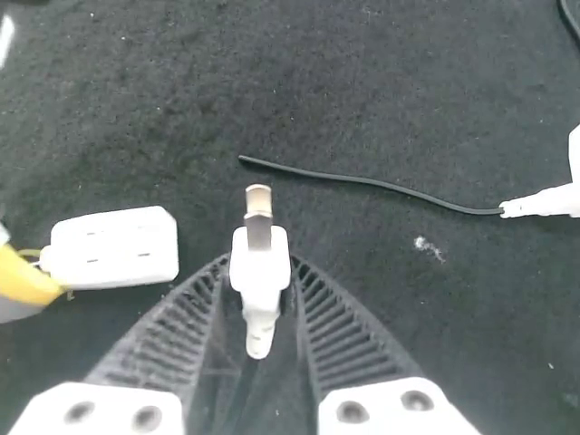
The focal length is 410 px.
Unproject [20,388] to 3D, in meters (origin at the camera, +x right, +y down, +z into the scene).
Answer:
(-0.112, 0.075, 0.174)

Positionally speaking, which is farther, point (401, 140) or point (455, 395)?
point (401, 140)

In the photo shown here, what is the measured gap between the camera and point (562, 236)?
196mm

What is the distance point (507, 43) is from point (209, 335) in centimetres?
22.1

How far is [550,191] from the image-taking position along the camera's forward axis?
19.0 cm

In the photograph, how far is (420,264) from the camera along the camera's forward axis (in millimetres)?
190

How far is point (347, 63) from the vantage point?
0.711 feet

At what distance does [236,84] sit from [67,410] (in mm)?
173

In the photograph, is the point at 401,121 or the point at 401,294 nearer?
the point at 401,294

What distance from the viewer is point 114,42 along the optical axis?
8.48 inches

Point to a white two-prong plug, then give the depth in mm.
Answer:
(258, 258), 115 mm

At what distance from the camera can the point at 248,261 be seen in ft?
0.377

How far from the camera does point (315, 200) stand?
0.197 metres

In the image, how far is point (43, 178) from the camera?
0.198 m

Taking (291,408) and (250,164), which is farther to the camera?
(250,164)

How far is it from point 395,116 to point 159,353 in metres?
0.167

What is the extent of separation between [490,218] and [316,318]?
0.134 meters

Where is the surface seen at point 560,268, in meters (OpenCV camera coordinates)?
(0.128, 0.026, 0.192)
